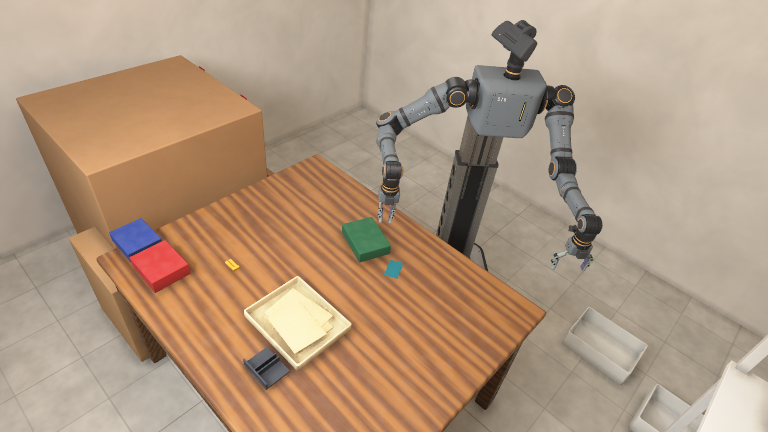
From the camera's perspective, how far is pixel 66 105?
2.30 m

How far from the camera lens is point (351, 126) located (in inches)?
168.00

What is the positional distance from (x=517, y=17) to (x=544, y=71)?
387 millimetres

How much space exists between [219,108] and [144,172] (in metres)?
0.50

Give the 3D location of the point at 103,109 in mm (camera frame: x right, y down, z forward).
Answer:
(-1332, -506, 2304)

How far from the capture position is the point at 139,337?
7.653 feet

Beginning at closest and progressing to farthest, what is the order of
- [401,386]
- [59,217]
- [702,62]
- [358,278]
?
[401,386] < [358,278] < [702,62] < [59,217]

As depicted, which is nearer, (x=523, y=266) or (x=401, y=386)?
(x=401, y=386)

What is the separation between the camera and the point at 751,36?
2347 mm

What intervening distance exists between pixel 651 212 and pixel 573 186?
5.231 feet

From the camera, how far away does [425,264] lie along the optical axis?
6.934ft

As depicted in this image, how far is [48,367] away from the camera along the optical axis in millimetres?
2375

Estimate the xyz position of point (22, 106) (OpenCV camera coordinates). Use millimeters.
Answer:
(-1692, -512, 2270)

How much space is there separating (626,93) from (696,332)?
149.6cm

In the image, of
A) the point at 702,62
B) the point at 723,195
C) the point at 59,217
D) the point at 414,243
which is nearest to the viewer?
the point at 414,243

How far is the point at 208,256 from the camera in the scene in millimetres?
2030

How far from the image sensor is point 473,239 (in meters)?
2.72

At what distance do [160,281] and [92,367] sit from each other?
943mm

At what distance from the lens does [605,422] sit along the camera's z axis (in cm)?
243.9

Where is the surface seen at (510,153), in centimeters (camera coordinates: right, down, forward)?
(94.7, -46.8, 363.0)

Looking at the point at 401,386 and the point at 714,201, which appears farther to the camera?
the point at 714,201

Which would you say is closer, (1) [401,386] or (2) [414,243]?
(1) [401,386]

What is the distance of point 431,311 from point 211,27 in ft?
7.57
